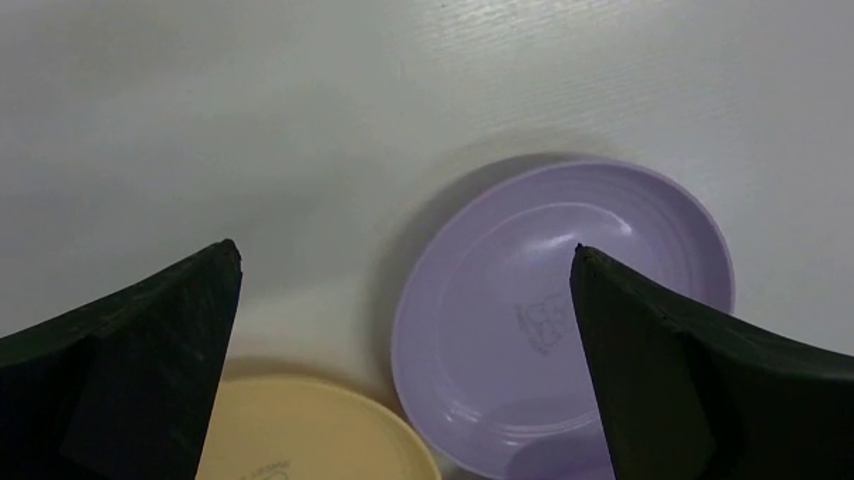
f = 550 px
fingertip approach distance the lilac plate at (492, 380): 0.041 m
the lilac plate at (492, 380) side-to-side offset from the fingertips: Right: 0.042 m
